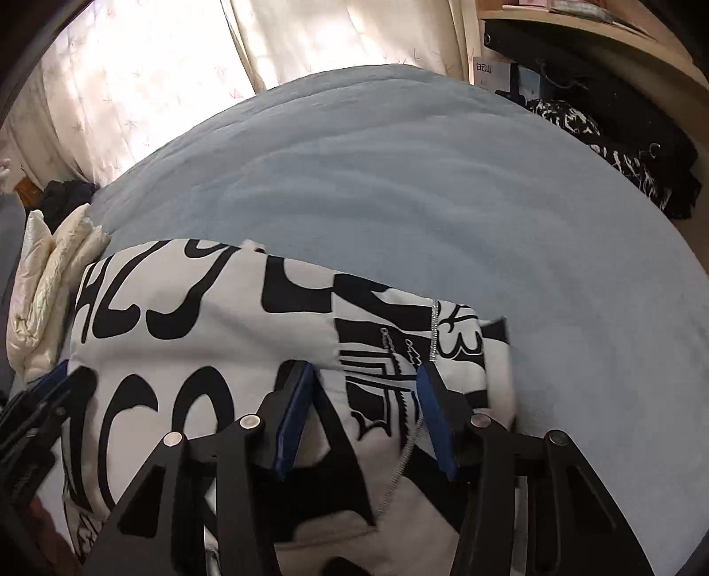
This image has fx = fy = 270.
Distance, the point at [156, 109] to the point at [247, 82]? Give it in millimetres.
510

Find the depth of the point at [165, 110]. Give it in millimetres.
899

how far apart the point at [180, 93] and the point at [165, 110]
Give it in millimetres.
121

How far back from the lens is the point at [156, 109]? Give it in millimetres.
869

